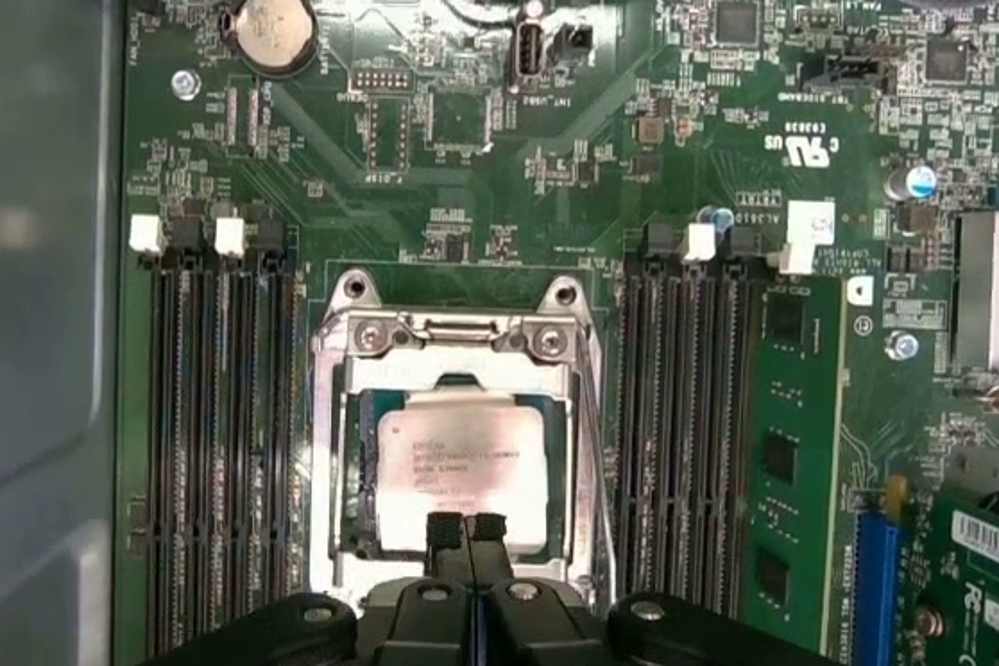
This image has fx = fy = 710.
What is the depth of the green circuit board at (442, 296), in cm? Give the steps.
Actual size: about 22.3 cm
Edges: (122, 296), (953, 296)
Apparent size = 953 - 122 = 831 px
Distance = focal length * actual size / apparent size = 710 * 22.3 / 831 = 19.1 cm
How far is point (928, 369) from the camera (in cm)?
19.2
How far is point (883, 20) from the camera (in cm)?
19.0
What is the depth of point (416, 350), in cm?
18.3
